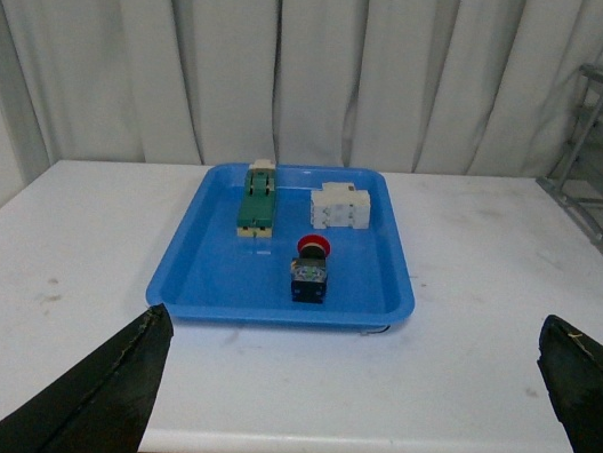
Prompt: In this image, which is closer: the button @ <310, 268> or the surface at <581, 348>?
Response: The surface at <581, 348>

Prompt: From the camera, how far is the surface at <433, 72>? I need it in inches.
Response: 25.3 inches

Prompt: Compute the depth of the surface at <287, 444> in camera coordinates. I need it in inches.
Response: 14.1 inches

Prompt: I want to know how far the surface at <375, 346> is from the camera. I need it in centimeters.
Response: 44.0 centimeters

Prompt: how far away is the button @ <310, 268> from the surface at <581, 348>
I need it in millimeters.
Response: 393 millimeters

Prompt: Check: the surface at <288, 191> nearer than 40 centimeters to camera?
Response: No

